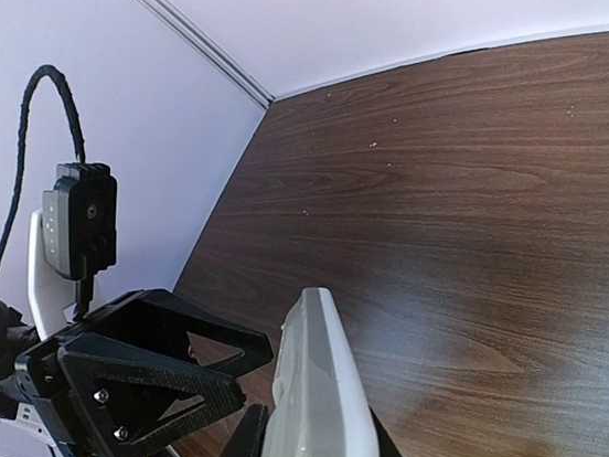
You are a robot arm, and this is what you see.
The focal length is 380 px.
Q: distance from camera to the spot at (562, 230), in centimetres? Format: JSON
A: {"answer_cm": 28.9}
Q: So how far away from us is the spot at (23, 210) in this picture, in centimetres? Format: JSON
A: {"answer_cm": 53.9}
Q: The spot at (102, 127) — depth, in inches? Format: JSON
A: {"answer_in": 25.0}
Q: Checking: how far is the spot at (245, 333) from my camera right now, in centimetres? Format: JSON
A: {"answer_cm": 17.2}
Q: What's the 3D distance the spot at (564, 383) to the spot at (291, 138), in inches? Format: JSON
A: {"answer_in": 23.3}
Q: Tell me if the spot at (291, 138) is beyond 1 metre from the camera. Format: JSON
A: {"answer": false}
